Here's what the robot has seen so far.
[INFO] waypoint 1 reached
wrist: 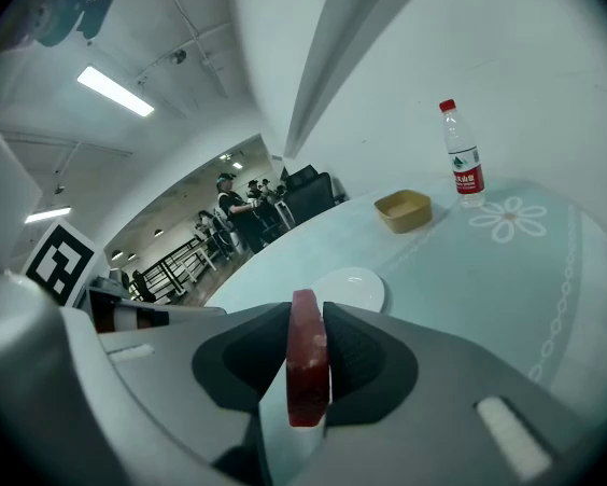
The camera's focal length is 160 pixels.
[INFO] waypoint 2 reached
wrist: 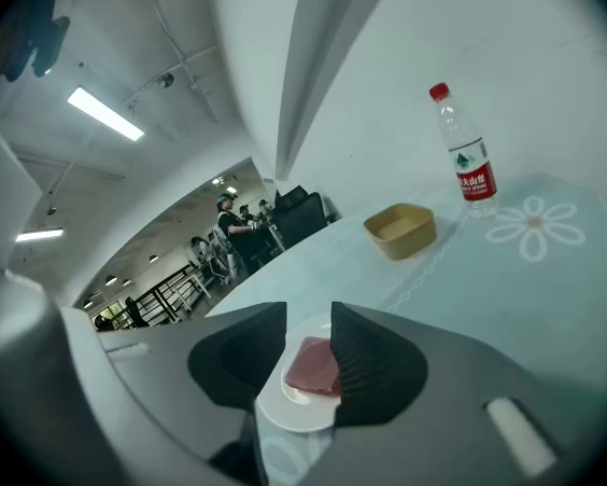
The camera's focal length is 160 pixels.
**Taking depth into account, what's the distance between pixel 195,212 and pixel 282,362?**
roughly 461.3 centimeters

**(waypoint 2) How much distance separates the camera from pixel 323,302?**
roughly 28.6 centimeters

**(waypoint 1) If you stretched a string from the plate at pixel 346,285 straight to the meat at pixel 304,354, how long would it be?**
roughly 21.4 centimeters

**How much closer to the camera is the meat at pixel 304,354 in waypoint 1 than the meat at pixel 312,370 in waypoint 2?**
6.7 centimeters

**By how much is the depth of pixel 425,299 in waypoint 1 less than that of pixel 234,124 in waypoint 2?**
238.8 centimeters

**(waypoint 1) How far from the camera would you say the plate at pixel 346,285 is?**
roughly 28.2 centimeters

